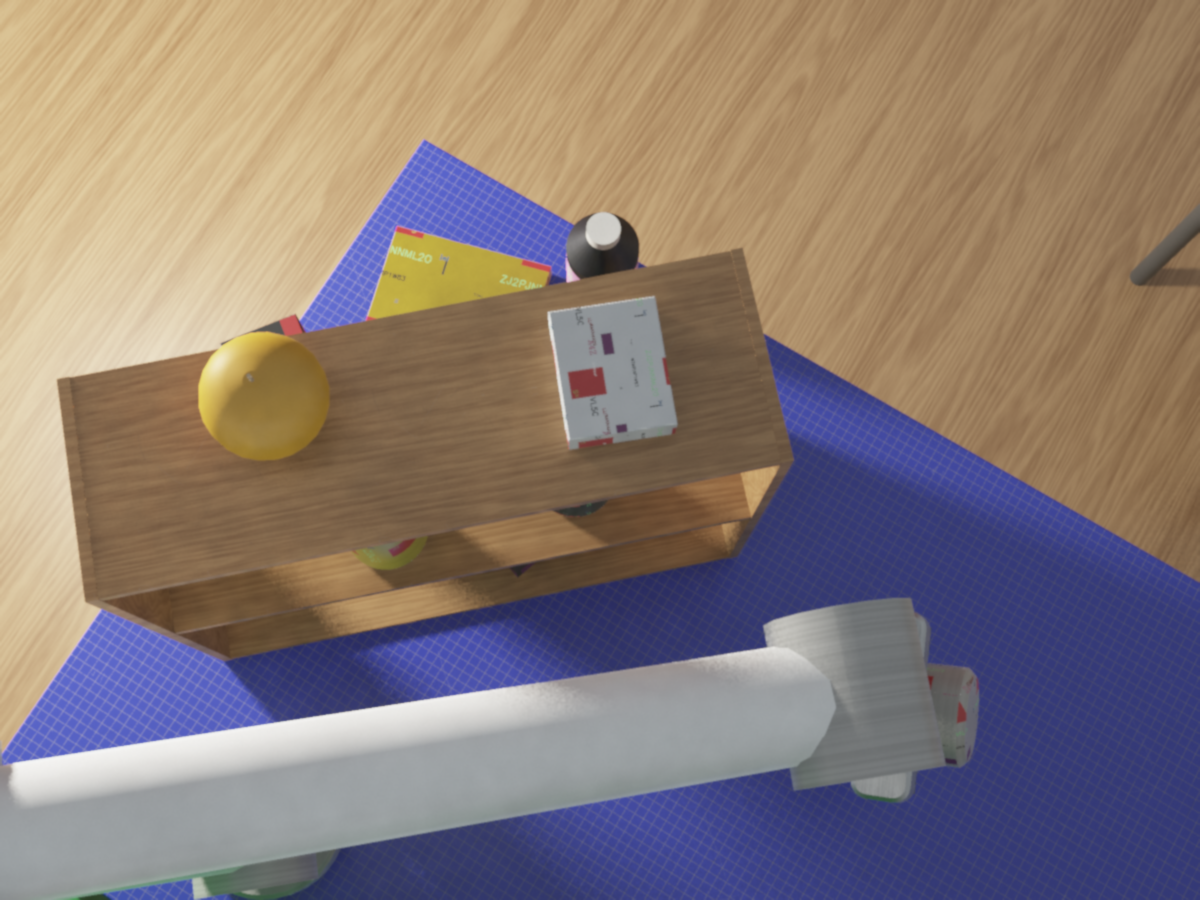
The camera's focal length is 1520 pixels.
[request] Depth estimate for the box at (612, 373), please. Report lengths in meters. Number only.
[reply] 1.01
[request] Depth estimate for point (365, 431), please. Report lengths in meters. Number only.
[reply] 1.03
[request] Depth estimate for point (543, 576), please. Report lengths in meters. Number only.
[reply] 1.39
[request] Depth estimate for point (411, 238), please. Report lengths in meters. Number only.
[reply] 1.46
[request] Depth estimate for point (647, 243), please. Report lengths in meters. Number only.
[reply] 2.27
